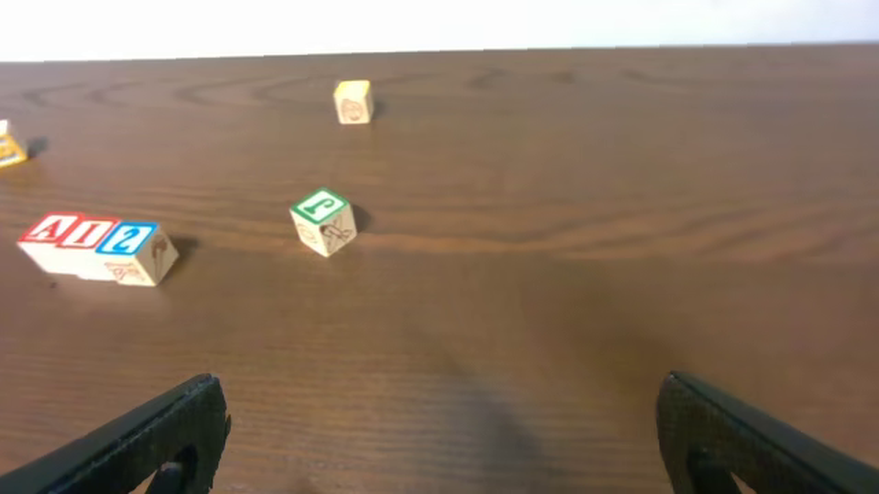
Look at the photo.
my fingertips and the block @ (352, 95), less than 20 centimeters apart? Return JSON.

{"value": false}

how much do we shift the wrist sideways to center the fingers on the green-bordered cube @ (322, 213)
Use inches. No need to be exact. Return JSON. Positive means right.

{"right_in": -3}

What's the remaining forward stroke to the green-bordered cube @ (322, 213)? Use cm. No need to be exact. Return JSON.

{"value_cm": 20}

